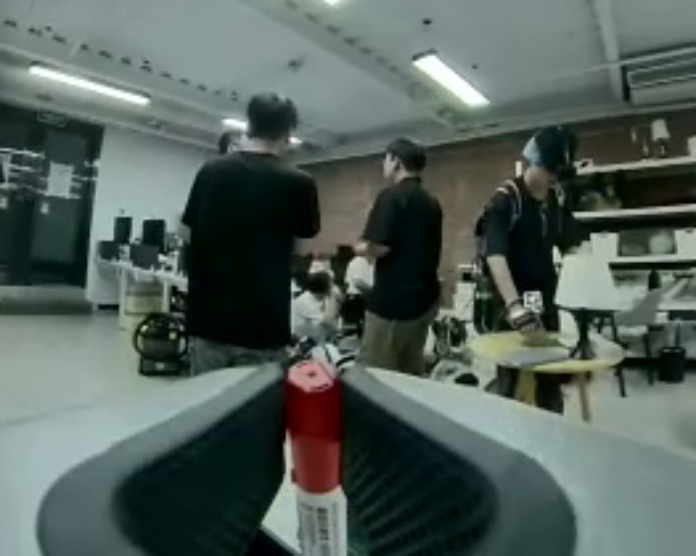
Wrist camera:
Q: Do you think the spot at pixel column 670, row 199 or the spot at pixel column 525, row 199 is closer to the camera? Answer in a sentence.
A: That's the spot at pixel column 525, row 199.
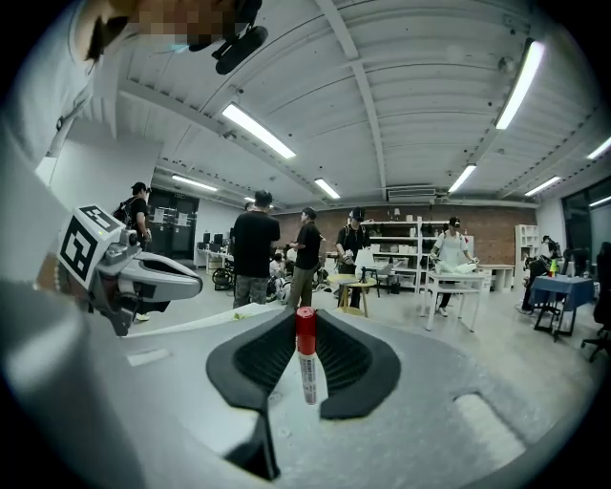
Q: Do you think the spot at pixel column 264, row 284 or the spot at pixel column 427, row 193 is closer to the camera? Answer in a sentence.
A: That's the spot at pixel column 264, row 284.
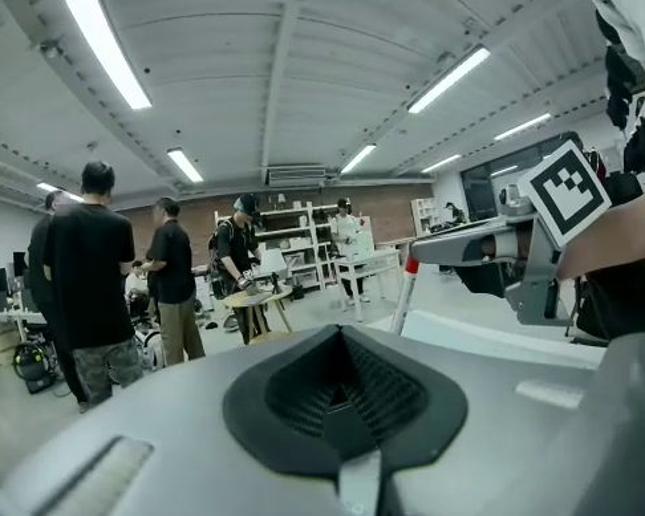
Q: Do you think the pen near column 406, row 293 or the spot at pixel column 312, row 121 is closer to the camera? Answer in a sentence.
A: That's the pen near column 406, row 293.
